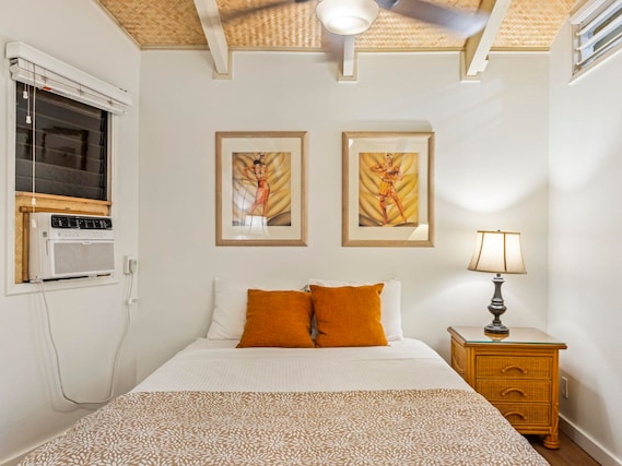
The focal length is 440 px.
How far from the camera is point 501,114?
3.05 m

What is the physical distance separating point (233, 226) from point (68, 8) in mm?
1570

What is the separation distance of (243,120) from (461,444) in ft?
8.03

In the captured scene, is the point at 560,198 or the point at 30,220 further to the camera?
the point at 560,198

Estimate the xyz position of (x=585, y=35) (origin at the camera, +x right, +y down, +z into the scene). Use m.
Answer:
(1.67, -1.20, 2.64)

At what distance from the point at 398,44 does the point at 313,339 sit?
2063 millimetres

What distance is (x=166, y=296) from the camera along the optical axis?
3121mm

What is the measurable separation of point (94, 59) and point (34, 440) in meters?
2.16

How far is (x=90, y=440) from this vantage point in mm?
1430

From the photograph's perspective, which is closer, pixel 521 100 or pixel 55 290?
pixel 55 290

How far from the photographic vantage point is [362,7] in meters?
2.05

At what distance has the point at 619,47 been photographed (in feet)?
7.29

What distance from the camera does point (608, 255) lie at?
234cm

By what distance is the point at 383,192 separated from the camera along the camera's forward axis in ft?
10.0

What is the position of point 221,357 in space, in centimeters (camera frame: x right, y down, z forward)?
(-48, 67, 240)

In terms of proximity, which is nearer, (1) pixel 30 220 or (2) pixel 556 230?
(1) pixel 30 220

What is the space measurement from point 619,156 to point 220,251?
2.44 metres

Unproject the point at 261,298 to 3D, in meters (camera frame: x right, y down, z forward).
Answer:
(-0.30, 0.41, 2.75)

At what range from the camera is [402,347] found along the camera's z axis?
260 cm

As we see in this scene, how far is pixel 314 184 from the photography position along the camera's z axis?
10.1 ft

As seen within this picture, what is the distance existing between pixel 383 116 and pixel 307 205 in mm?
820
